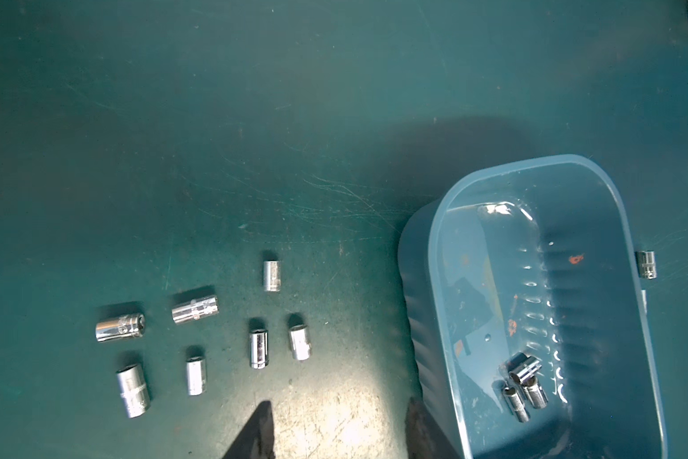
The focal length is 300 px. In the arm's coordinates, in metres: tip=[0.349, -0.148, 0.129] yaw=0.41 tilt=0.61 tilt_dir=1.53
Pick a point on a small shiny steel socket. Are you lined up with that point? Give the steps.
Small shiny steel socket: at (127, 326)
Where the gripper would land if lowered vertically: (293, 312)
Gap right in the picture ≈ -0.096 m
Gap up in the picture ≈ -0.001 m
Picture right, in the arm's axes = (cos(yaw), sin(yaw)) = (cos(0.41), sin(0.41)) = (0.917, 0.399)
Picture up, in the arm's axes = (-sin(yaw), cos(yaw)) = (-0.399, 0.917)
Move = gap right * picture right + gap up * picture up = -0.096 * (0.917, 0.399) + (-0.001) * (-0.399, 0.917) = (-0.088, -0.039) m
Target = tip + move = (0.349, -0.148) + (-0.088, -0.039) = (0.261, -0.187) m
Length of the move = sqrt((-0.088)^2 + (-0.039)^2) = 0.096 m
Lined up (within 0.02 m)? 0.096 >= 0.02, so no
